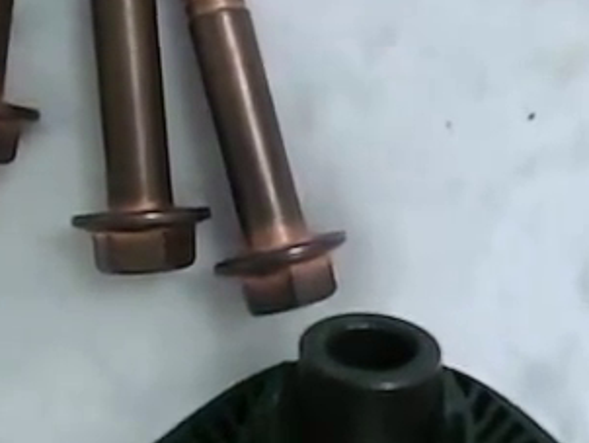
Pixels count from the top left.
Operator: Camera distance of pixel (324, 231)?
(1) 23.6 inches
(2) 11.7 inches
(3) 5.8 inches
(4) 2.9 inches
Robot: (3) 5.8 inches
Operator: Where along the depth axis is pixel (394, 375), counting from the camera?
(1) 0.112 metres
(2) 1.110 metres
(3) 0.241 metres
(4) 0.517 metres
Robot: (1) 0.112 metres
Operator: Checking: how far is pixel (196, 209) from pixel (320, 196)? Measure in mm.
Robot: 21 millimetres.
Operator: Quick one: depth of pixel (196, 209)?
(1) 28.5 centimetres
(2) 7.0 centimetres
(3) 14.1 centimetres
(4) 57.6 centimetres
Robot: (3) 14.1 centimetres
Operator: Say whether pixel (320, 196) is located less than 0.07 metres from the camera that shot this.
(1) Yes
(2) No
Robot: (2) No
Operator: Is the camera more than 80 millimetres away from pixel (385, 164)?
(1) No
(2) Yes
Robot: (2) Yes
